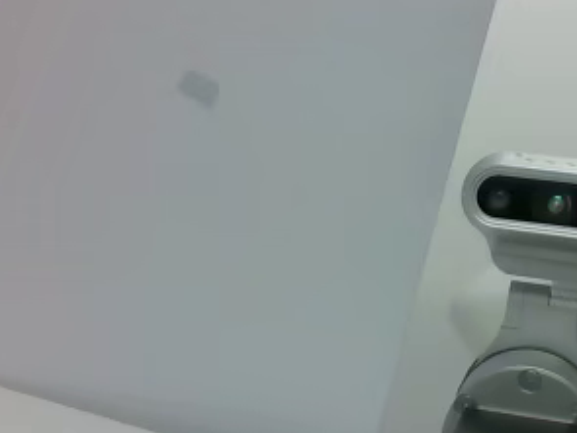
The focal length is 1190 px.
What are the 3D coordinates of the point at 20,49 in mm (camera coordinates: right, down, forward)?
(-205, -127, 936)

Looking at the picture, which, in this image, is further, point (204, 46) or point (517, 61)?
point (517, 61)

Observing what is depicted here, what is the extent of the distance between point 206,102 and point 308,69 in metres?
0.082

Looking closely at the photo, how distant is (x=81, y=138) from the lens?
93.2 centimetres

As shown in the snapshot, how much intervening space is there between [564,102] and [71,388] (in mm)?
1020

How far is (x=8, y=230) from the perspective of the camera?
0.939 metres

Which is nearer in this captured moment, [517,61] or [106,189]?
[106,189]

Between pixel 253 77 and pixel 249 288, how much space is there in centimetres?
16.1

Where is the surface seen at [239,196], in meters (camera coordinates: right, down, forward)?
(-0.037, -0.015, 0.917)

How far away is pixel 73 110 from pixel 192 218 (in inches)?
4.86

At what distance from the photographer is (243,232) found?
0.916 metres

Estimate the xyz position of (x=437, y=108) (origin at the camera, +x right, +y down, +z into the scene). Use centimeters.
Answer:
(11.2, -8.1, 89.9)

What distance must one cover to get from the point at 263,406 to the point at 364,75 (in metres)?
0.265

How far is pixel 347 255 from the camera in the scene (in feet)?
2.979

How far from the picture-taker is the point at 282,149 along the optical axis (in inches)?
35.92

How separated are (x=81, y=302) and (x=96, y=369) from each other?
53 mm

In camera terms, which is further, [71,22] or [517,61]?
[517,61]

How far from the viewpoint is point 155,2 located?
92.3 cm

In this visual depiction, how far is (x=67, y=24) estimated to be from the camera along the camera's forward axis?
0.932 m

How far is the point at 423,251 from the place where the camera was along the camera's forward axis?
35.63 inches

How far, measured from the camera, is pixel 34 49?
93.5 centimetres
